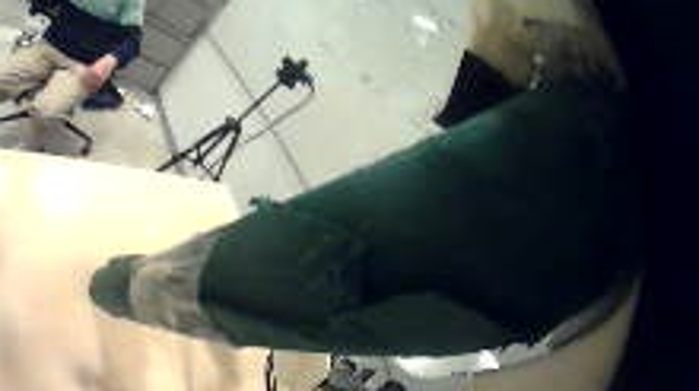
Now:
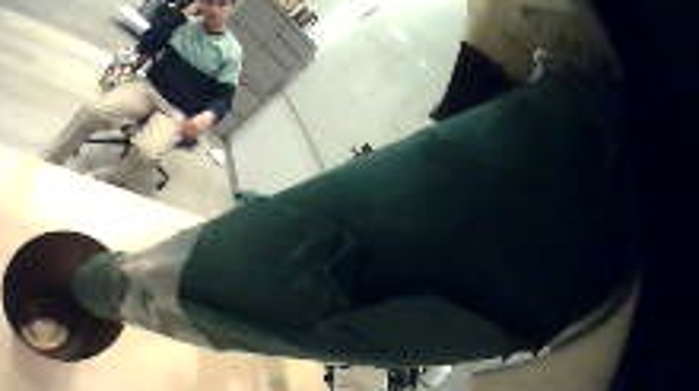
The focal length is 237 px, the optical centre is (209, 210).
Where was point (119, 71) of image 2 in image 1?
[26, 43]
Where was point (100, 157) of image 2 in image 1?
[14, 135]
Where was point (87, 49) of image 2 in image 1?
out of view
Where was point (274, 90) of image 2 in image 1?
[197, 32]
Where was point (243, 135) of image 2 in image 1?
[169, 85]
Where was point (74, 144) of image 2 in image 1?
out of view
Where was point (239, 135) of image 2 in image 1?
[167, 85]
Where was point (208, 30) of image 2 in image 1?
out of view
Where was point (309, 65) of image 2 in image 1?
[230, 0]
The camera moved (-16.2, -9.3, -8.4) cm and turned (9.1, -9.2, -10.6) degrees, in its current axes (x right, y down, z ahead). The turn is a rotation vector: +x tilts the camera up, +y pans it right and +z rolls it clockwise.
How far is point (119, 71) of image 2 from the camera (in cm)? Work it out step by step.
Same point in image 1: (26, 43)
Lens distortion: too large to triangulate
Estimated depth ~ 165.8 cm
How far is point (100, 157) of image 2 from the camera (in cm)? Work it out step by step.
Same point in image 1: (14, 135)
Lens distortion: too large to triangulate
Estimated depth ~ 141.8 cm
